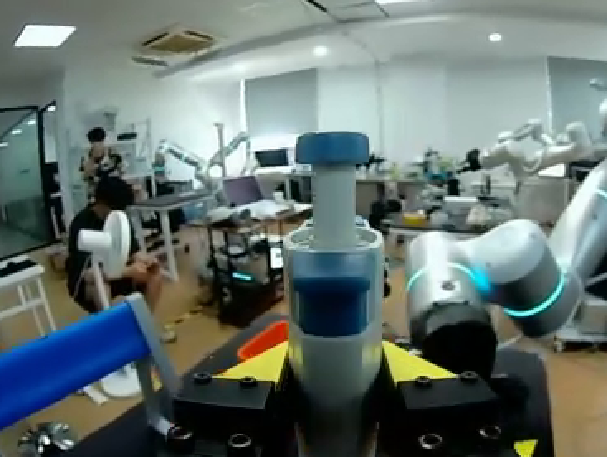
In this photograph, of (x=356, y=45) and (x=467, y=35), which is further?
(x=356, y=45)

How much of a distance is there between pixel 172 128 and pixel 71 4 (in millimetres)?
3171

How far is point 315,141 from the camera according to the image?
7.8 centimetres

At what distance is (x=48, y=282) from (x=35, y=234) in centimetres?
204.5

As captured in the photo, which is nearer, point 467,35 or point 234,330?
point 234,330

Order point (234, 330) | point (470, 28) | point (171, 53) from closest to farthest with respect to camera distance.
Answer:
point (234, 330)
point (470, 28)
point (171, 53)

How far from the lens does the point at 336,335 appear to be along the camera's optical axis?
7.8 centimetres

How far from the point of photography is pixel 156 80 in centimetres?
482.2

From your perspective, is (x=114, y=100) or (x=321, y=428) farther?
(x=114, y=100)

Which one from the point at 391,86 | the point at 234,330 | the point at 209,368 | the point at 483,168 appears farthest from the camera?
the point at 391,86

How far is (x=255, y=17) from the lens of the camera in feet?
10.538

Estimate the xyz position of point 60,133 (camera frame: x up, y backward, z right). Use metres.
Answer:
(1.239, -3.833, -3.354)

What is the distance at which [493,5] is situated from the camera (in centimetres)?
261.8

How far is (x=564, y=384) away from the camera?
1.298 m

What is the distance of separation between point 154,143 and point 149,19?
93.26 inches

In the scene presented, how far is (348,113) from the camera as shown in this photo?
17.303 feet

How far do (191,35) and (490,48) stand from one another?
3841 millimetres

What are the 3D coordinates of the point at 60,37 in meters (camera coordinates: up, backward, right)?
(1.909, -2.579, -2.575)

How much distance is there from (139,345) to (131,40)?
4155mm

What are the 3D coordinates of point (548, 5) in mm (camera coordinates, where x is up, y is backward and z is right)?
(2188, -2298, 2361)

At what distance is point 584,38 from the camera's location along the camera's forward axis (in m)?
2.670

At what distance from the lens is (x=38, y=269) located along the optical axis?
1382 mm

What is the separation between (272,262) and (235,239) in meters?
0.454
